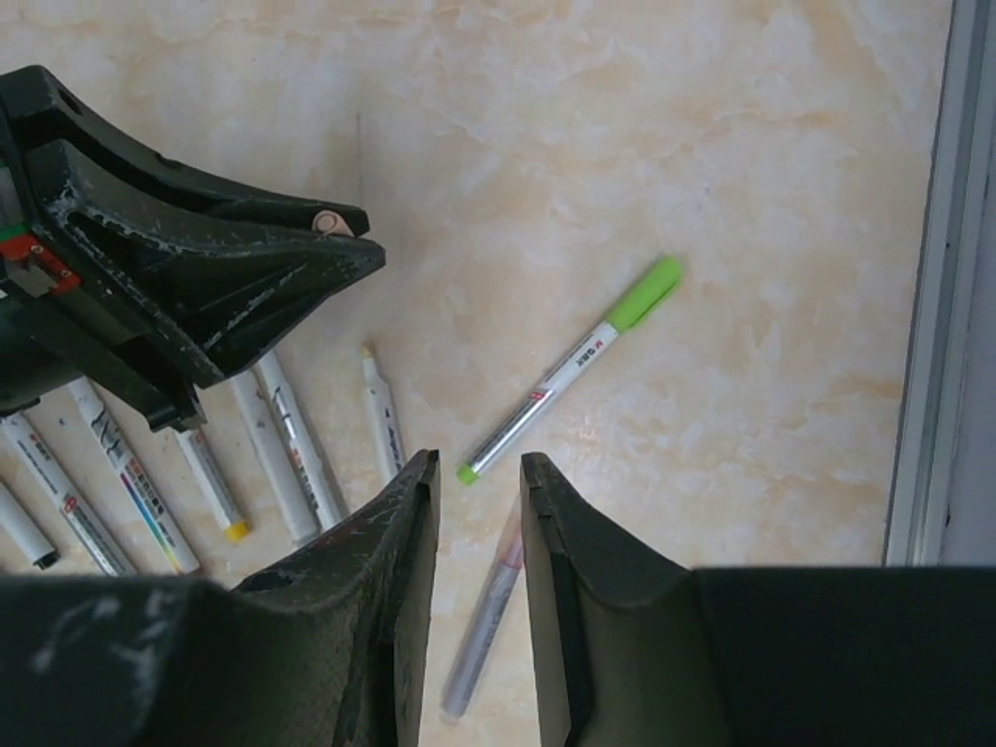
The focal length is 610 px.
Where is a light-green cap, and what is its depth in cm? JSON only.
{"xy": [662, 280], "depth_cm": 28.2}
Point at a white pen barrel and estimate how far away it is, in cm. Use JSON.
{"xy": [33, 543], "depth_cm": 28.5}
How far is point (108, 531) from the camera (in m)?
0.292
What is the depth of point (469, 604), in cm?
29.3
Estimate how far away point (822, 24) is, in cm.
29.0
